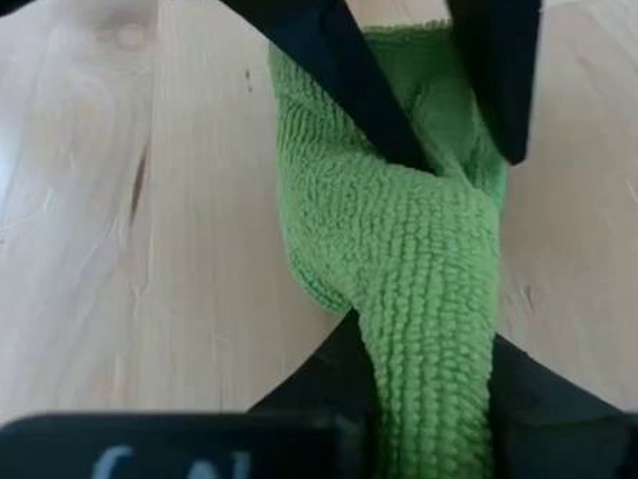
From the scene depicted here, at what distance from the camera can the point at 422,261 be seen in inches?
3.00

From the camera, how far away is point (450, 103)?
0.388 feet

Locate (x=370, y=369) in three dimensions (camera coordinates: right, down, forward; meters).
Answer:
(0.008, 0.019, 0.069)

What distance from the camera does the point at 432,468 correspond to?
0.061 meters

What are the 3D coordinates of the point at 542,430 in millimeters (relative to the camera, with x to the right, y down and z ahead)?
(25, 22, 50)

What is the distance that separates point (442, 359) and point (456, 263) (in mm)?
17

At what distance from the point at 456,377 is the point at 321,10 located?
0.248ft

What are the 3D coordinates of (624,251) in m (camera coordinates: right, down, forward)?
(0.096, 0.004, 0.135)

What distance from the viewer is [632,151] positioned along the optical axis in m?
0.151

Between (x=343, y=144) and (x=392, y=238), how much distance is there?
4.1cm

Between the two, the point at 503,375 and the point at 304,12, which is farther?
the point at 304,12

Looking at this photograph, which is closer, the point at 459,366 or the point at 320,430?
the point at 320,430

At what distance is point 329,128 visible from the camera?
0.385 ft

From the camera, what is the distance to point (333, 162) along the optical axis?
4.22 inches

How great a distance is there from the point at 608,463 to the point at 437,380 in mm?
29

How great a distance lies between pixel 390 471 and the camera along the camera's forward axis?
6.4 centimetres

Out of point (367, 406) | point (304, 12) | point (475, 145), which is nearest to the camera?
point (367, 406)

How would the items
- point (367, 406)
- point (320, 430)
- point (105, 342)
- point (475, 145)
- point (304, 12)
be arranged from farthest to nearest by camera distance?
1. point (105, 342)
2. point (475, 145)
3. point (304, 12)
4. point (367, 406)
5. point (320, 430)

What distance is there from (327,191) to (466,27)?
0.059m

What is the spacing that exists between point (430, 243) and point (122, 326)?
0.390 ft

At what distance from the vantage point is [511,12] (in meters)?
0.100

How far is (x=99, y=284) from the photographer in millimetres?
168

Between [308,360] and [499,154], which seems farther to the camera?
[499,154]
